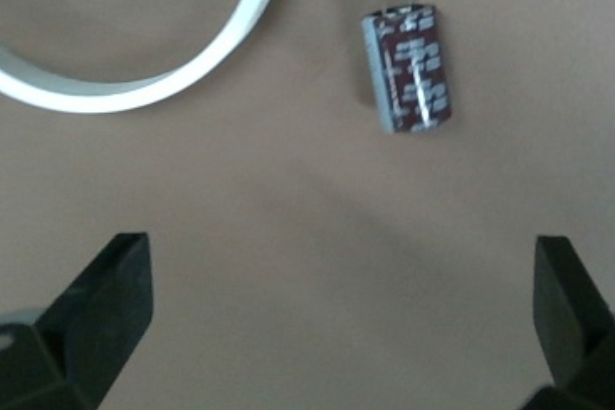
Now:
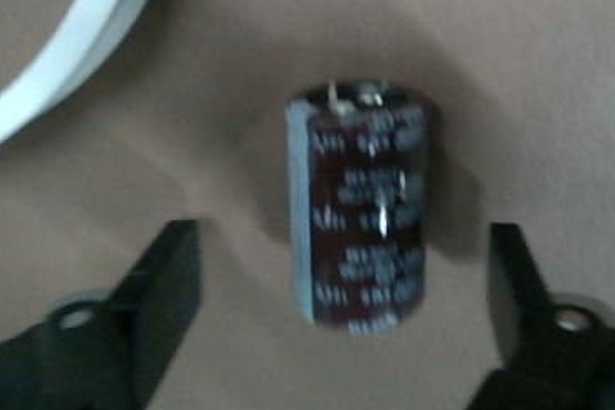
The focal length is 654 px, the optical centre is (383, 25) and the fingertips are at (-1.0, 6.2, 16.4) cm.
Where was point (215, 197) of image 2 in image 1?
[330, 86]
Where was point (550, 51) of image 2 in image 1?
out of view
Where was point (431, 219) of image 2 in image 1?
[452, 76]
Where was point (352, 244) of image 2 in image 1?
[406, 82]
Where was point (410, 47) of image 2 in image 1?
out of view
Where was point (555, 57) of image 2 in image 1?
out of view
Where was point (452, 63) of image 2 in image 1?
out of view
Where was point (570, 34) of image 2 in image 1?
out of view
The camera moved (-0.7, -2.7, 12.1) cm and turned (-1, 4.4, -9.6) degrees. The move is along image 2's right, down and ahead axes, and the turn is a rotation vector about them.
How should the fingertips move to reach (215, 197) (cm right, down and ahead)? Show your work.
In image 1: (330, 86)
Lens distortion: small
Corrected for the turn = (330, 86) rotated by (1, -4.4, 9.6) degrees = (271, 61)
Parallax in y = 61 - 197 = -136 px
Pixels from centre = 61 - 25 = 36 px
Depth = (focal length · move down - pixels from centre · move ahead) / parallax = (654 · (-2.7) - 36 · 12.1) / (-136) = (-1765.8 - 435.6) / (-136) = -2201.4 / (-136) = 16.2 cm
Right of the camera = (x - centre x) · depth / focal length = (215 - 383) · 16.2 / 654 = -4.2 cm
Down from the camera = (y - centre y) · depth / focal length = (197 - 25) · 16.2 / 654 = 4.3 cm
Offset = (right, down, depth) - fingertips = (-4.2, 4.3, 16.2) - (-1.0, 6.2, 16.4) = (-3.2, -1.9, -0.2) cm
Between the fingers? no
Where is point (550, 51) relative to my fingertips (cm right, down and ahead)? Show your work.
In image 1: out of view, so can't triangulate
Depth by eye ≈ 15.3 cm
Right of the camera = (x - centre x) · depth / focal length = (550 - 383) · 15.3 / 654 = 3.9 cm
Down from the camera = (y - centre y) · depth / focal length = (51 - 25) · 15.3 / 654 = 0.6 cm
Offset = (right, down, depth) - fingertips = (3.9, 0.6, 15.3) - (-1.0, 6.2, 16.4) = (4.9, -5.6, -1.1) cm
Between the fingers? no
